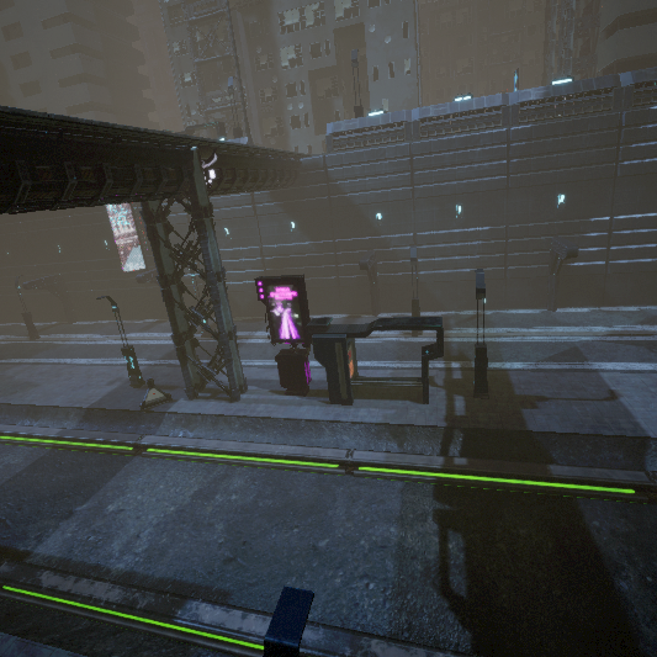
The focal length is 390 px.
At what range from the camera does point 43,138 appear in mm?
9569

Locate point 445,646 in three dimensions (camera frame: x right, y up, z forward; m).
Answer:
(2.82, -7.64, 9.89)

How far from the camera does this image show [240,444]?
1726cm

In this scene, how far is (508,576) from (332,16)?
44431 millimetres

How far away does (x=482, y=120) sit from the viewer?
24.7 metres

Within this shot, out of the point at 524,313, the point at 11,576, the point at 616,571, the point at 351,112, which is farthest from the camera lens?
the point at 351,112

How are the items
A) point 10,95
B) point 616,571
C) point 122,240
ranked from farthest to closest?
point 10,95 > point 122,240 > point 616,571

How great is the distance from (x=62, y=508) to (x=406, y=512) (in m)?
13.4

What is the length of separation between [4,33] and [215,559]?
209 feet

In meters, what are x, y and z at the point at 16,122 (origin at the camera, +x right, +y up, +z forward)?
(-7.63, 5.04, 9.34)

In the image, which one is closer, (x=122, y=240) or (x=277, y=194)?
(x=277, y=194)

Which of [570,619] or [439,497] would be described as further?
[439,497]

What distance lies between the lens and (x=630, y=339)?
21.7 m

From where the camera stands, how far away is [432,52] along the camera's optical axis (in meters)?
56.8

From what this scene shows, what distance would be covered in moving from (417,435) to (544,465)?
15.0ft

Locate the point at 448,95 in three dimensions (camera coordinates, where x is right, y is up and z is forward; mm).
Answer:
(17302, 33850, 55915)

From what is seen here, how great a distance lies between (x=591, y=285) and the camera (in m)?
26.4

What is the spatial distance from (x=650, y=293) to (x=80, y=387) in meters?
36.4

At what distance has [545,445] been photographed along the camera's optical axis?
15.2 metres

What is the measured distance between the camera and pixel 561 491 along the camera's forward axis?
13666mm

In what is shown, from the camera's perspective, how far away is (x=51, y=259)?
37220mm

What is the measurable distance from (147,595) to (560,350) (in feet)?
69.3

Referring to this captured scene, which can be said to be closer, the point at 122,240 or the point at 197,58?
the point at 122,240
